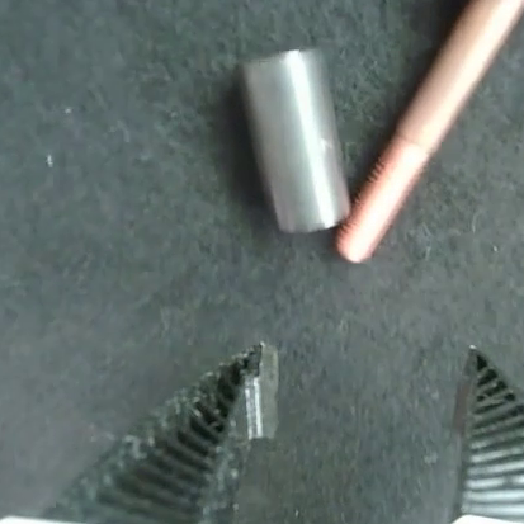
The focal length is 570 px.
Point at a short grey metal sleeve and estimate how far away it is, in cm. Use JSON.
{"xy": [289, 103], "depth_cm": 12.3}
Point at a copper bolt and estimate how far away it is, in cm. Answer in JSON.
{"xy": [500, 1], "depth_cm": 11.9}
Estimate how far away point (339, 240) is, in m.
0.14
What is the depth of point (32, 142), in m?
0.14
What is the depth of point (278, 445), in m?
0.17
